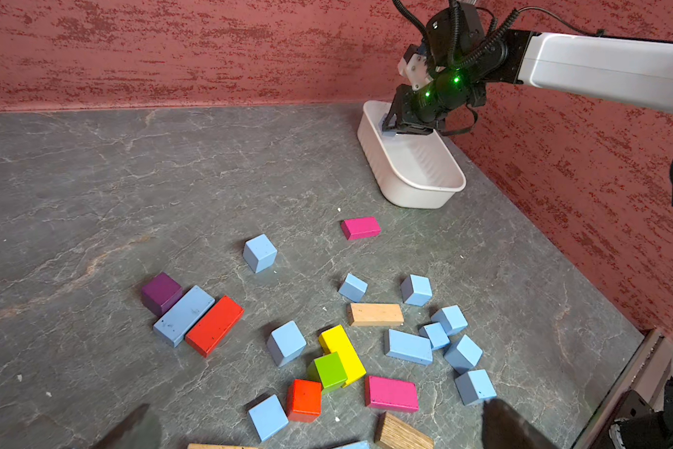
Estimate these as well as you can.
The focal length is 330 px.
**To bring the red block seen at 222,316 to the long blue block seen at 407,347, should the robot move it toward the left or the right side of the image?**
right

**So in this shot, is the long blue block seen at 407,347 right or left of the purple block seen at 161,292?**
right

